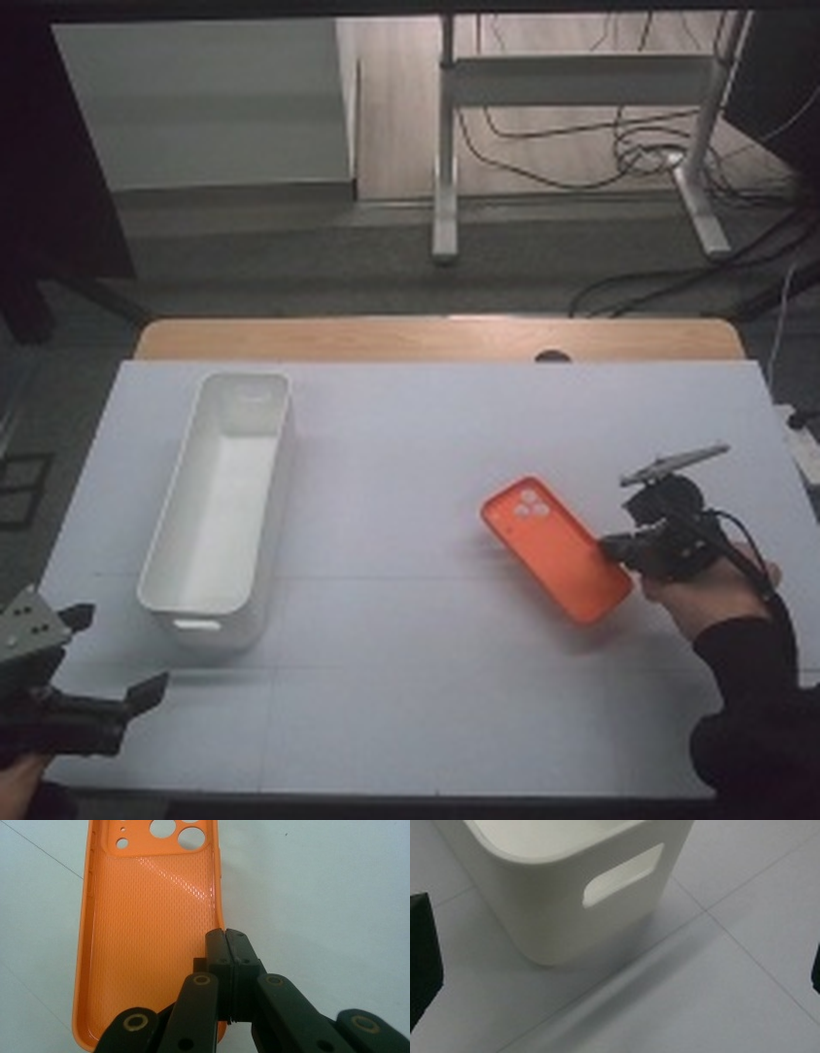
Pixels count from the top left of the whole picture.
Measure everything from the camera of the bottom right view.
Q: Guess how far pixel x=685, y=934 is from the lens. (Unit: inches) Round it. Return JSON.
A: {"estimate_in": 9}
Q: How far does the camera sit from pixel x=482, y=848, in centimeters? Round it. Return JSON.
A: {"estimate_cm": 12}
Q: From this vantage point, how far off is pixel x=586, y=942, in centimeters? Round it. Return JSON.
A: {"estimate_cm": 19}
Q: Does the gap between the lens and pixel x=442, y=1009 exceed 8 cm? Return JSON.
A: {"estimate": true}
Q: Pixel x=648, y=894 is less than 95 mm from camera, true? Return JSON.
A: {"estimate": false}
